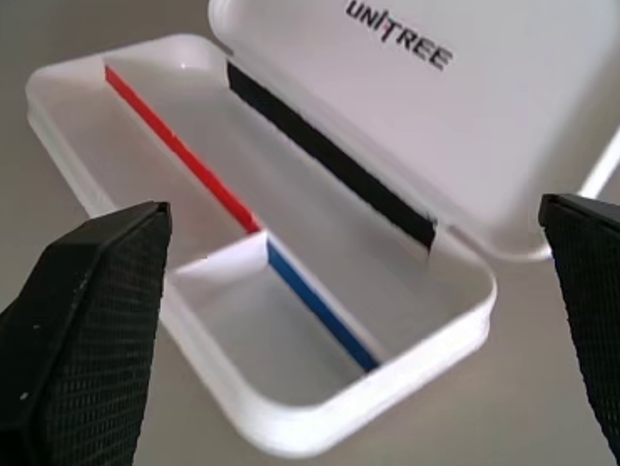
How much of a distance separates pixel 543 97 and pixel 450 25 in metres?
0.044

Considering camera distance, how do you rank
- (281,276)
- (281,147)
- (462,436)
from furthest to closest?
1. (281,147)
2. (281,276)
3. (462,436)

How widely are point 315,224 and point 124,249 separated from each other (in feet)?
0.546

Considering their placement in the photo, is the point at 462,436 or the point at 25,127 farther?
the point at 25,127

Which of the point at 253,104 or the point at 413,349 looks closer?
the point at 413,349

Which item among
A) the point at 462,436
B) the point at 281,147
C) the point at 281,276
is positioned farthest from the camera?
the point at 281,147

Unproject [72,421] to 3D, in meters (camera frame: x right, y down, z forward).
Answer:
(-0.023, 0.018, 0.066)

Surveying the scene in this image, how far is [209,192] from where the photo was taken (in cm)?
25.9

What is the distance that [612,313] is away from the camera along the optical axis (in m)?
0.082

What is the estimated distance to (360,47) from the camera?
0.831 ft

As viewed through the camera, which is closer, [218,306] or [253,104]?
[218,306]

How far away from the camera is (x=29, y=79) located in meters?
0.313

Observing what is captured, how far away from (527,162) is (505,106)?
20 mm

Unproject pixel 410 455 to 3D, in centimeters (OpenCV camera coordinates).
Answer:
(2.7, 6.0, 18.4)

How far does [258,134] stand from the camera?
0.288 meters

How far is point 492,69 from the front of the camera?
0.701ft

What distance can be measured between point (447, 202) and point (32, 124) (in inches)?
7.03

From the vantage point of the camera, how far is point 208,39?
34.6 cm

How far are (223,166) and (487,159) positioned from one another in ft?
0.359

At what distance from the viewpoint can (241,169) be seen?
27.0 centimetres

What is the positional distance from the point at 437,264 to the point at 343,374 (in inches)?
2.13

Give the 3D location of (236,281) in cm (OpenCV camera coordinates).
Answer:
(-2.5, 1.6, 22.6)

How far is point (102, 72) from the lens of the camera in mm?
305
